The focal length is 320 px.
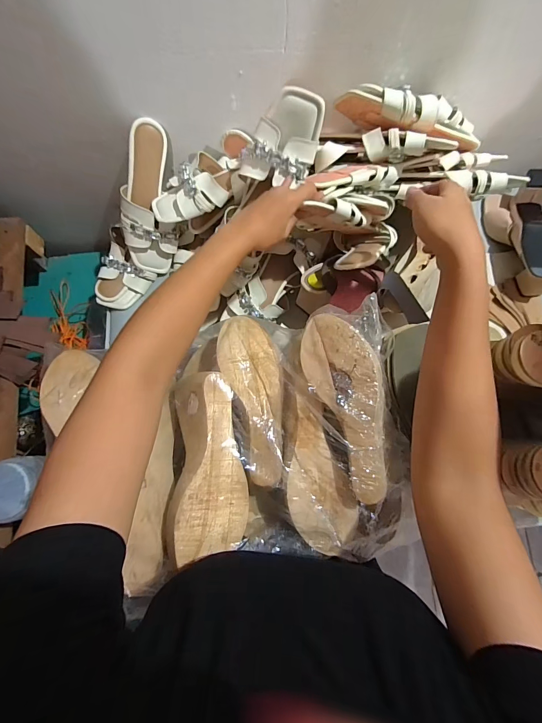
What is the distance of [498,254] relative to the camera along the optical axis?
2.281 ft

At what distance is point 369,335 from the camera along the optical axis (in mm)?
344

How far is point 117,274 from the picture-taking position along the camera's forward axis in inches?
24.57

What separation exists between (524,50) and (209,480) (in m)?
0.713

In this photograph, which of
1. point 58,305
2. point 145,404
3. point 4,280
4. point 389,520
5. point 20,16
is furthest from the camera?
point 58,305

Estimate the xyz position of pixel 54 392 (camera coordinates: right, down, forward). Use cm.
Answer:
(-25.3, 3.6, 37.7)

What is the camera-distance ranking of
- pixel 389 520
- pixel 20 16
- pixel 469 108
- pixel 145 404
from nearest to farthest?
pixel 145 404 → pixel 389 520 → pixel 20 16 → pixel 469 108

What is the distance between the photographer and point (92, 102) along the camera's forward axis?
507 mm

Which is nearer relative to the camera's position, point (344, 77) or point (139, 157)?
point (344, 77)

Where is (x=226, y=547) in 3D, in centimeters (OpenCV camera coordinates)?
(-4.4, 18.4, 32.0)

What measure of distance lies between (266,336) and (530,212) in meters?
0.664

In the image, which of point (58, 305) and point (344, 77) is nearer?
point (344, 77)

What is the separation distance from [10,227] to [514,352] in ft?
2.654

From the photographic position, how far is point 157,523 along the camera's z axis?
33.0cm

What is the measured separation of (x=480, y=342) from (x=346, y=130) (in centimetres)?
44.8

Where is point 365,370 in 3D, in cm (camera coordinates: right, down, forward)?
(9.8, 1.0, 33.7)

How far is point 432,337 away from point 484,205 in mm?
592

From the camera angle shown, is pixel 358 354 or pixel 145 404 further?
pixel 358 354

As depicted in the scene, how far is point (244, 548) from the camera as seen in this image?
0.326m

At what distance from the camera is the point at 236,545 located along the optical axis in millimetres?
324

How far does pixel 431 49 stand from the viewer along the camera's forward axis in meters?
0.450

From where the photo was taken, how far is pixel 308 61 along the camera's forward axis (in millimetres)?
449

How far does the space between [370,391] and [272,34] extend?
47.4 cm
